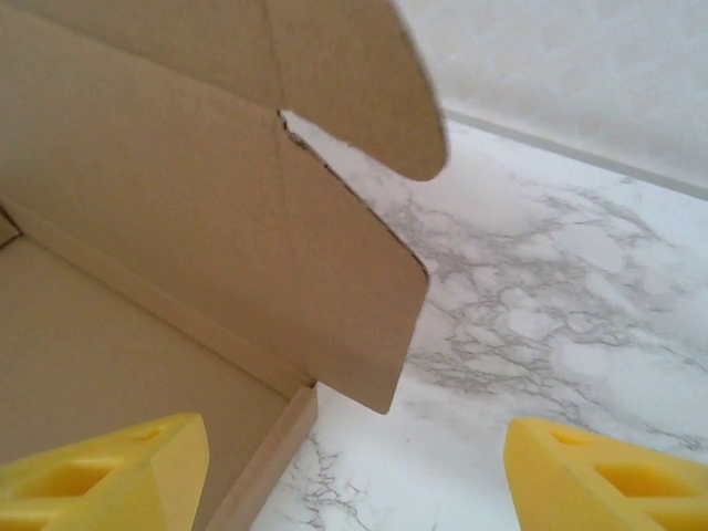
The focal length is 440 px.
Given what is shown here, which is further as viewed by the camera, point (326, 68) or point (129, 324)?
point (129, 324)

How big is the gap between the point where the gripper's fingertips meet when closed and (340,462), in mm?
176

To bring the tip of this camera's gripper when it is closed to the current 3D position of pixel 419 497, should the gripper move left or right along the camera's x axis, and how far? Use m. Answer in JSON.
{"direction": "right", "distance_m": 0.036}

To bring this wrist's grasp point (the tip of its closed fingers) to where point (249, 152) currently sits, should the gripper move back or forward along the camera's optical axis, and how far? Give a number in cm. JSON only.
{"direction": "forward", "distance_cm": 2.3}

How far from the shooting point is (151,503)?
0.231ft

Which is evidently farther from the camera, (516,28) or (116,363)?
(516,28)

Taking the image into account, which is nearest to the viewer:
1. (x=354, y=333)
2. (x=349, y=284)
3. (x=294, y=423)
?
(x=349, y=284)

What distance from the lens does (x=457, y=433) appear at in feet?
0.863

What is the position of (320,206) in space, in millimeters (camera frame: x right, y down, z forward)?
(-9, -17, 116)

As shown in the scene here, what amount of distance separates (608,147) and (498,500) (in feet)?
1.189

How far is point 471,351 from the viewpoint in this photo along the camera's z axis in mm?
295

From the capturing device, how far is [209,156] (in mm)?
129

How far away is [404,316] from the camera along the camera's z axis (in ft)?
0.429

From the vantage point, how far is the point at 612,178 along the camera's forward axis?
0.399 m

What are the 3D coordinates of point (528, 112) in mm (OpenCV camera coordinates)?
(178, -160, 443)

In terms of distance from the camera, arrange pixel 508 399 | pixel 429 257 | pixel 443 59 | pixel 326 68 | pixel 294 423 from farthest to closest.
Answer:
pixel 443 59
pixel 429 257
pixel 508 399
pixel 294 423
pixel 326 68

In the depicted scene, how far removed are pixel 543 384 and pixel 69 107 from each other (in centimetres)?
29.2

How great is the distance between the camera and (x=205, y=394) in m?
0.272

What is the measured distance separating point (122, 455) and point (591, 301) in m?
0.329

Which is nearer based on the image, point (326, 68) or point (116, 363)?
point (326, 68)

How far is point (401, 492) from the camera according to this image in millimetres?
243

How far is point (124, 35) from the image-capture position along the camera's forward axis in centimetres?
11.1

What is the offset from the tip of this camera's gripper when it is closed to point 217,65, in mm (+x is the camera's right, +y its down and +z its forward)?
(-32, -83, 6)

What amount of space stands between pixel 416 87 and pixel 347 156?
13.44 inches

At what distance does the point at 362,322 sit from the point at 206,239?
0.071 m

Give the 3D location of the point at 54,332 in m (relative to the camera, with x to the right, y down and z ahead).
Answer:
(-0.203, 0.043, 0.292)

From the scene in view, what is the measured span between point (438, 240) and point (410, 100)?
28.1 cm
